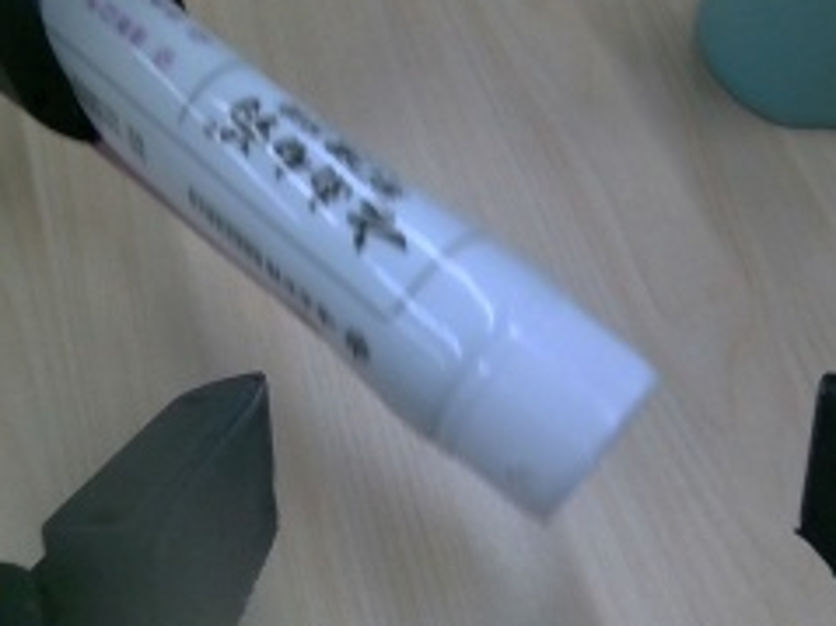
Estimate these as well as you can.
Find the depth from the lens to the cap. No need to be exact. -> 10 cm
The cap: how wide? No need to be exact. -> 2 cm
